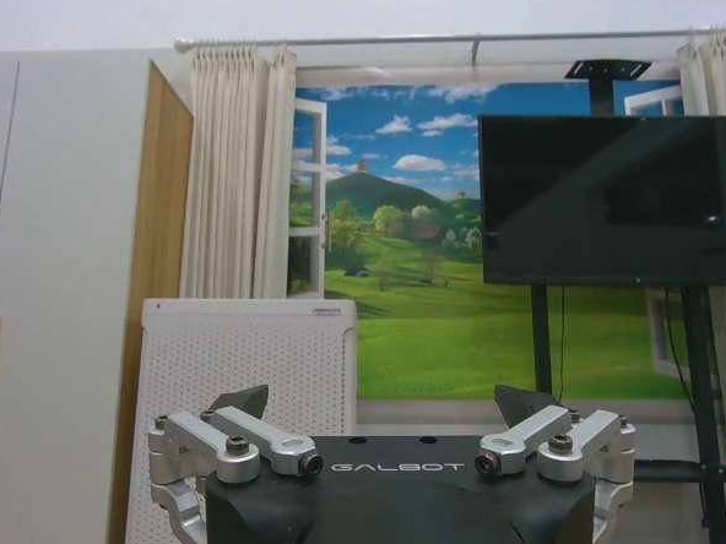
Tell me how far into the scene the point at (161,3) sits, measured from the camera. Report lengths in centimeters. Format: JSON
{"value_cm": 206.0}
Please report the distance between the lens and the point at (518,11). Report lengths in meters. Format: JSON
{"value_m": 1.974}
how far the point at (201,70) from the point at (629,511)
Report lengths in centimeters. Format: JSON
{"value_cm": 216.9}
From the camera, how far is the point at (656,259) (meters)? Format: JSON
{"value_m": 1.513}
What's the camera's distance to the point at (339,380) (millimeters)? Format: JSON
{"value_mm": 1202}
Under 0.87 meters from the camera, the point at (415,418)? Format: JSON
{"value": false}
